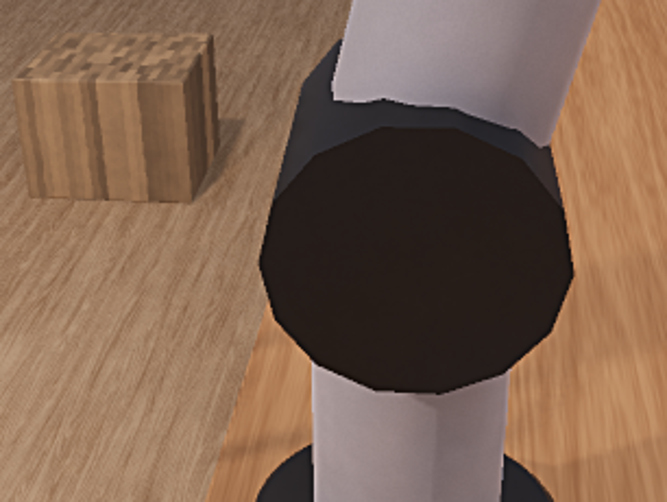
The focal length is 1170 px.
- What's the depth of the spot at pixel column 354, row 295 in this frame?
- Approx. 0.376 meters
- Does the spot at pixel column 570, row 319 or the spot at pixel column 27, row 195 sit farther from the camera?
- The spot at pixel column 27, row 195
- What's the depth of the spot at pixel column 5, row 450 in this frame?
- Approx. 1.837 meters
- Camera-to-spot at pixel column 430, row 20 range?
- Approx. 0.349 meters
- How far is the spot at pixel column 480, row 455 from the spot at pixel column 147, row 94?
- Approx. 2.143 meters
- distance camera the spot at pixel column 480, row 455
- Approx. 0.437 meters
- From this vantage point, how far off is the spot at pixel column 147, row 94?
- Approx. 2.490 meters
